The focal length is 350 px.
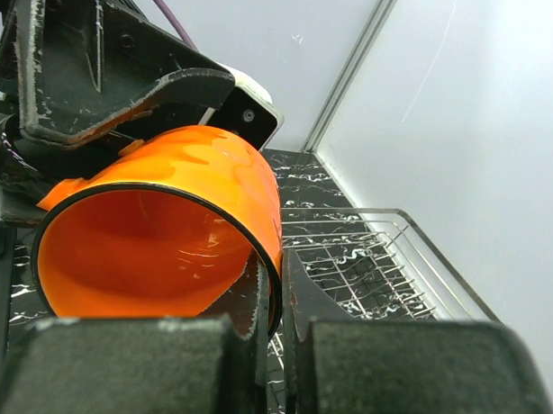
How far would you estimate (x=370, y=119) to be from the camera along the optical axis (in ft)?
2.98

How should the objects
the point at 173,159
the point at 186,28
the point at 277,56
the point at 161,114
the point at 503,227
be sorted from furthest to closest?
the point at 277,56 → the point at 186,28 → the point at 503,227 → the point at 161,114 → the point at 173,159

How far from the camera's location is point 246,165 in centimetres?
14.8

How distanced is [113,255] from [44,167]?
4.5 centimetres

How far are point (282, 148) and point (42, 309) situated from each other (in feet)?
2.51

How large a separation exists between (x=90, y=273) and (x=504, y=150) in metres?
0.71

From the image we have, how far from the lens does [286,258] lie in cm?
12.7

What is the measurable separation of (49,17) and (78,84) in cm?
3.6

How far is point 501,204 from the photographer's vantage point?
0.64 metres

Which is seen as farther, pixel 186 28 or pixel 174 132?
pixel 186 28

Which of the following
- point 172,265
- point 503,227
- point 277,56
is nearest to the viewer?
point 172,265

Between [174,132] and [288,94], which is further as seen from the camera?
[288,94]

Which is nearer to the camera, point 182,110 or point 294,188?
point 182,110

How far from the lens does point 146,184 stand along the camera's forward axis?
0.10 m

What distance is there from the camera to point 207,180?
0.12 m

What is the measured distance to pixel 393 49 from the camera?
84.6 centimetres

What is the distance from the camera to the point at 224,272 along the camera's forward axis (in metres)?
0.18

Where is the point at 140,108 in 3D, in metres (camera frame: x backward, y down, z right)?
(-0.141, -0.039, -0.055)

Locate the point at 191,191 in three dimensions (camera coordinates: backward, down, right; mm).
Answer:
(-108, -5, -26)

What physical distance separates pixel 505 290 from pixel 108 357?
753mm

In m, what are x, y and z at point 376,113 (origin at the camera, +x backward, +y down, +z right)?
(-0.894, -0.237, 0.253)

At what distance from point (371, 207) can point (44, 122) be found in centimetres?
86.4

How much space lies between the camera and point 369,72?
0.91 metres
